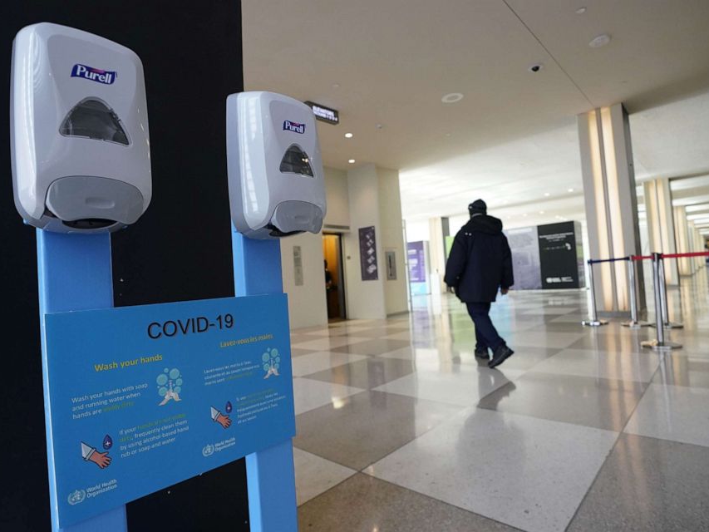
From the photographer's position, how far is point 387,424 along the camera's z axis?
8.79 ft

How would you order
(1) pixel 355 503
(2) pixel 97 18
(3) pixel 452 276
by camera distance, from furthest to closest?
(3) pixel 452 276, (1) pixel 355 503, (2) pixel 97 18

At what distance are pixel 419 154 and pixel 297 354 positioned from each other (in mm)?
5761

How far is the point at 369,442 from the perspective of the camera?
2403 millimetres

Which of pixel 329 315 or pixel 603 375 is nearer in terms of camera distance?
pixel 603 375

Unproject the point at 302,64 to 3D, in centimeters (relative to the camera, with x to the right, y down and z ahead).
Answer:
(-66, -250, 507)

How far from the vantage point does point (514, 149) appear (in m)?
9.88

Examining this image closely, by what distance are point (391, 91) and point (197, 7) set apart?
505 centimetres

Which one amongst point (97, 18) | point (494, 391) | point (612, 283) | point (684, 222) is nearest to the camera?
point (97, 18)

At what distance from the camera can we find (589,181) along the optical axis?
786 centimetres

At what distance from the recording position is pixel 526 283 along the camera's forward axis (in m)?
18.6

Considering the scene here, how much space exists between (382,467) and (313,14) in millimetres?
4146

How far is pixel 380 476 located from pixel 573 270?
16.3m

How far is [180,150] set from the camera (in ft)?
4.28

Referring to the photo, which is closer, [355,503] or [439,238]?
[355,503]

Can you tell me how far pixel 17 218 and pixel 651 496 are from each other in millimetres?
2386

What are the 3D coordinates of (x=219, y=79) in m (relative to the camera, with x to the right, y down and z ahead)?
(-0.48, -0.66, 1.43)

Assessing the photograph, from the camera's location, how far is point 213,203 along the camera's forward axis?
1.39 m

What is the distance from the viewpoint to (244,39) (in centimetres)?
443

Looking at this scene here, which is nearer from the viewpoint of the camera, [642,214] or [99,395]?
[99,395]

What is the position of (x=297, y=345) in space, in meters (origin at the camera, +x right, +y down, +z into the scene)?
(-0.91, 1.25, 6.44)

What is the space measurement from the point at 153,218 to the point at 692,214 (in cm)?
3383

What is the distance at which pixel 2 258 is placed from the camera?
0.94 metres
